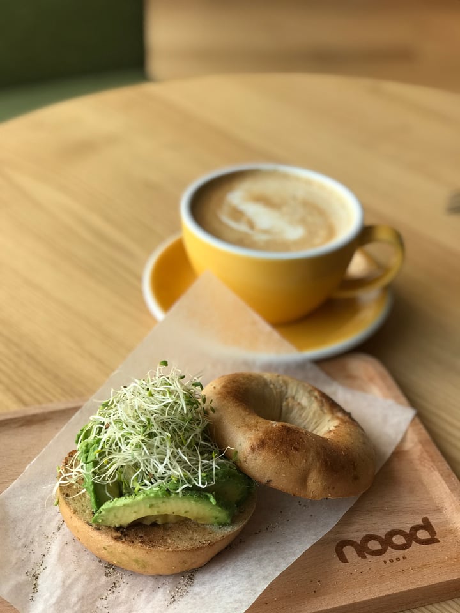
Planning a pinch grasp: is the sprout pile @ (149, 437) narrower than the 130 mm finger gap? Yes
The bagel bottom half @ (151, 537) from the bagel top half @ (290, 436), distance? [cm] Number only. 8.5
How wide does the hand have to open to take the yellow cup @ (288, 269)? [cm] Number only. 9.7
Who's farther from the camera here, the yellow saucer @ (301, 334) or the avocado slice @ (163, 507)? yellow saucer
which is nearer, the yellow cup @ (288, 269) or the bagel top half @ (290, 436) bagel top half
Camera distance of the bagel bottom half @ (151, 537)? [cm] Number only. 51.5
